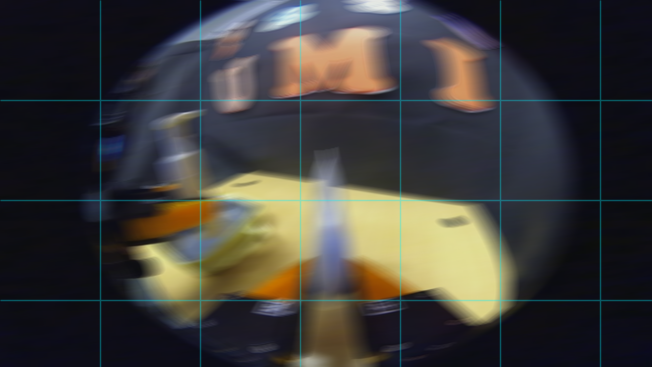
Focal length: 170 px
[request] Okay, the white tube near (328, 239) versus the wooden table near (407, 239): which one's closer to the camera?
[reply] white tube
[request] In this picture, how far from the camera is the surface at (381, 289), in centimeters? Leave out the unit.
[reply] 8.5
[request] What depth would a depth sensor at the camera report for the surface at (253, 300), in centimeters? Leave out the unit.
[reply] 6.5
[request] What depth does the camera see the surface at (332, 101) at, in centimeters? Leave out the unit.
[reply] 43.5
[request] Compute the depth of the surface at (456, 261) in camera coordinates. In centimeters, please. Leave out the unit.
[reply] 25.2
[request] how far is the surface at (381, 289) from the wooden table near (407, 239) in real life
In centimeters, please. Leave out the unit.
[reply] 32.2
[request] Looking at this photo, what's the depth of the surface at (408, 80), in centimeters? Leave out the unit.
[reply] 31.1
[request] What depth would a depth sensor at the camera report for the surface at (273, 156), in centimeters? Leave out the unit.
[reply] 66.0
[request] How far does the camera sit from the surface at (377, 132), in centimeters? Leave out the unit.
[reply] 44.5
